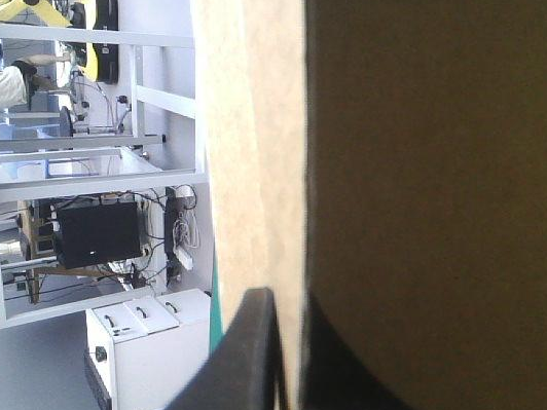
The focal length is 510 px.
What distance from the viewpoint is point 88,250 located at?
9.113 ft

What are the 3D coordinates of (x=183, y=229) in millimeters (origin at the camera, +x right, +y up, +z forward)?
(-499, -137, 2826)

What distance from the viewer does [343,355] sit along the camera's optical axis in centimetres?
8.7

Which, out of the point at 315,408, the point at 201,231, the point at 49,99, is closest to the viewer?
the point at 315,408

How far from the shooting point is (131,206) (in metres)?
2.857

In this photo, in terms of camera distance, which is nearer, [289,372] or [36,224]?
[289,372]

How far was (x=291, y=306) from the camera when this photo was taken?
4.02 inches

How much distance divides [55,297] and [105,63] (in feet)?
5.330

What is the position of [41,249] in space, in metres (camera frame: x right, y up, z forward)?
(-1.328, -0.253, 2.948)

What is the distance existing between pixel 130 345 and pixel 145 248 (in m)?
0.866

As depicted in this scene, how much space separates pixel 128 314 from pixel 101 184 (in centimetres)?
87.0

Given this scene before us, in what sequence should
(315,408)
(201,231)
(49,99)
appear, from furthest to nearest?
(49,99) > (201,231) > (315,408)

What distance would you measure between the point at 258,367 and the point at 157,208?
9.216ft

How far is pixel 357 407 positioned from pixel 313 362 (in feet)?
0.047

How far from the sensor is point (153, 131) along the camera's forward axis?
3.179 metres

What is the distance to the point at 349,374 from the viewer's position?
3.17 inches

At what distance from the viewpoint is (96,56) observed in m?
3.511

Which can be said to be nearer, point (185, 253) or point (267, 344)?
point (267, 344)

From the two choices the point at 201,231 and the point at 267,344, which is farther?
the point at 201,231

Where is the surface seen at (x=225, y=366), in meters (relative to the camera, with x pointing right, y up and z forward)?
(-0.008, -0.026, 0.084)

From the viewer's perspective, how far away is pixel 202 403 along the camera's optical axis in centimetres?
7.4

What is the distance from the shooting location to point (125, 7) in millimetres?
3310

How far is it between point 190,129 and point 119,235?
28.33 inches
